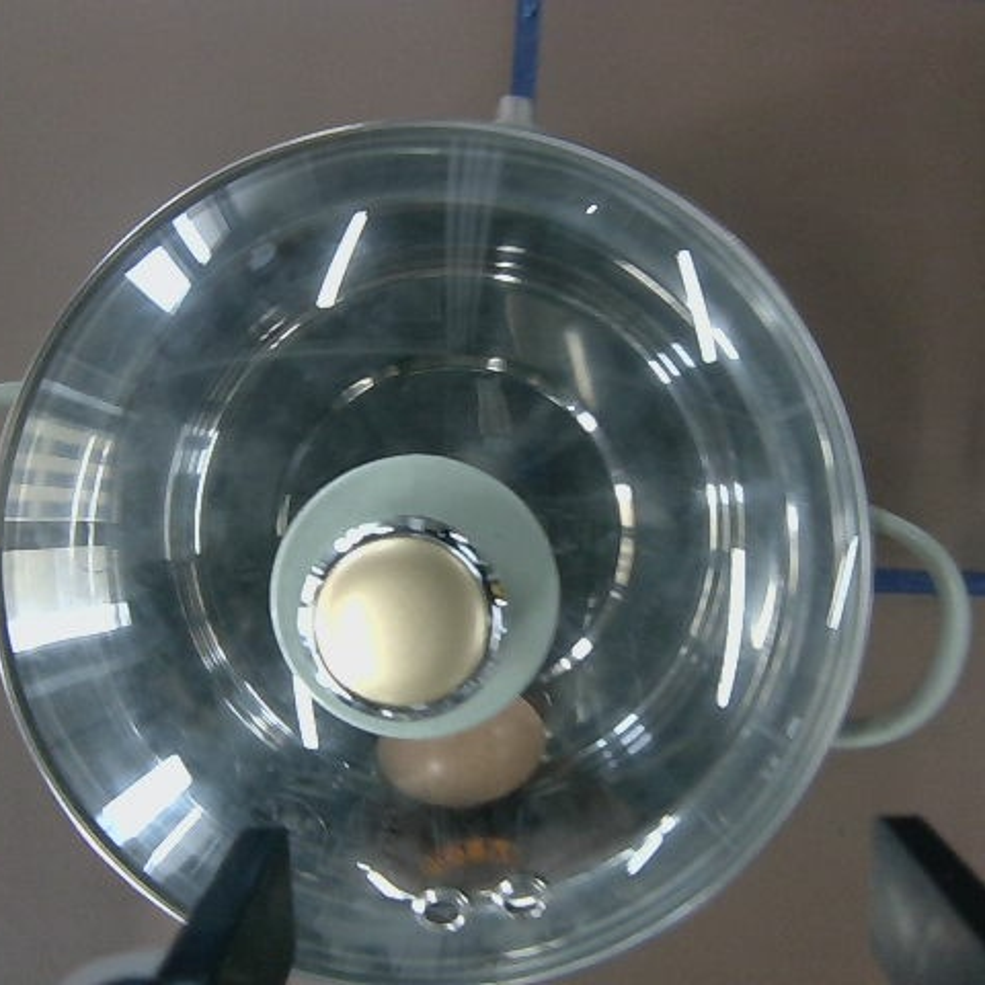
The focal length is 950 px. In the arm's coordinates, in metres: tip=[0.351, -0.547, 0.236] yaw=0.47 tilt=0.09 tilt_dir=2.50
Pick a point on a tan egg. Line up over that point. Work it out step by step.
Tan egg: at (462, 754)
Going straight down, the gripper lands at: (557, 644)
Error right in the image ≈ -0.033 m
Error up in the image ≈ -0.032 m
Image right, in the arm's axes = (cos(yaw), sin(yaw)) = (cos(0.47), sin(0.47)) = (0.892, 0.453)
Image up, in the arm's axes = (-sin(yaw), cos(yaw)) = (-0.453, 0.892)
Move = error right × image right + error up × image up = -0.033 × (0.892, 0.453) + (-0.032) × (-0.453, 0.892) = (-0.015, -0.043) m
New position = tip + move = (0.351, -0.547) + (-0.015, -0.043) = (0.336, -0.590) m
Distance to move = √((-0.015)² + (-0.043)²) = 0.046 m
Lined up to begin with (within 0.02 m)? 0.046 ≥ 0.02, so no
